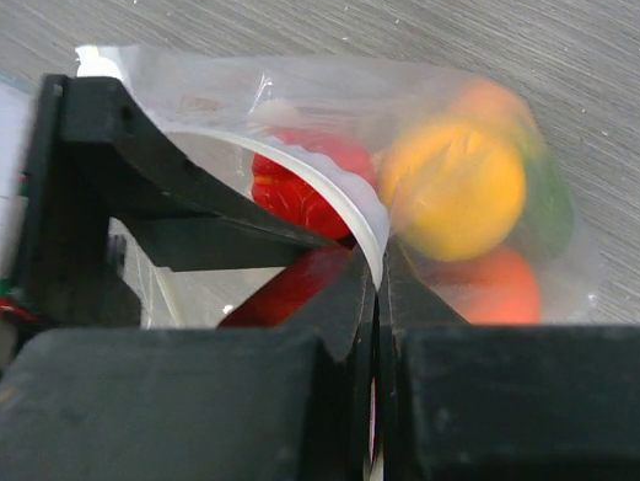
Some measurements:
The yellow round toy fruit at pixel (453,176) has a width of 7.3 cm.
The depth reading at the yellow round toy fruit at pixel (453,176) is 23.9 cm.
